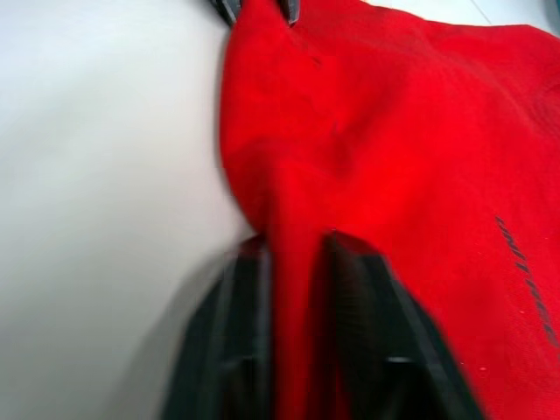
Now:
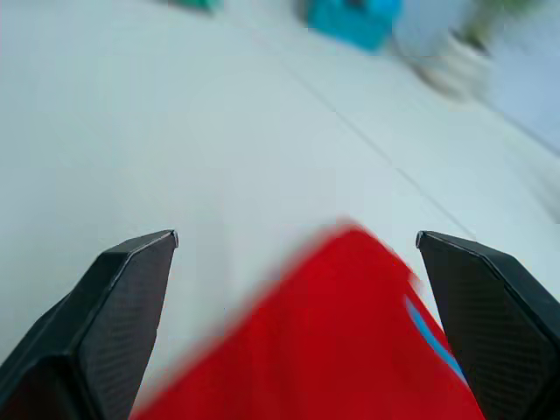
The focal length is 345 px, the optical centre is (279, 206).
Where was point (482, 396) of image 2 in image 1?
on the gripper
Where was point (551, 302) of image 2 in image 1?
on the gripper
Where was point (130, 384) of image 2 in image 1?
on the gripper
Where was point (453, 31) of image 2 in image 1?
out of view
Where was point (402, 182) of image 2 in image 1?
out of view
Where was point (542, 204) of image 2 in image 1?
out of view
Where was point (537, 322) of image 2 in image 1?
on the gripper
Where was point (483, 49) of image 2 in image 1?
out of view
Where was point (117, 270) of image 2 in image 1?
on the gripper
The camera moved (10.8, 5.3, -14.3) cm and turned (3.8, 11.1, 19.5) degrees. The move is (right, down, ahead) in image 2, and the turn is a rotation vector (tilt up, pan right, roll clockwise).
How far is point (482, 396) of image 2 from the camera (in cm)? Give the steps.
In image 1: it moves with the camera, so can't triangulate
Depth by eye: about 7.2 cm
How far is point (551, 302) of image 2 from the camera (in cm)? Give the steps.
In image 1: it moves with the camera, so can't triangulate
Depth by eye: about 6.1 cm
